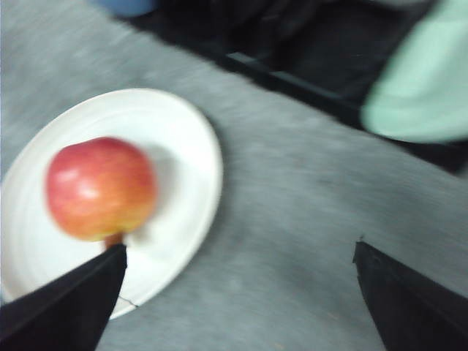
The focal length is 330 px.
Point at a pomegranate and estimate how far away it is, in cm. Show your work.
Location: (101, 186)
Endpoints: (87, 141), (113, 234)
Size in pixels = √((113 − 87)² + (234 − 141)²) = 97 px
Real size ≈ 6.8 cm
Depth = focal length × real size / size in pixels = 330 × 6.8 / 97 = 23.1 cm
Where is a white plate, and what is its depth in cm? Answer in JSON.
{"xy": [183, 146], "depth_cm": 29.0}
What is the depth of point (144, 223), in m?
0.275
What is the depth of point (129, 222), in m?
0.239
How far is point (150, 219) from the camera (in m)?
0.276
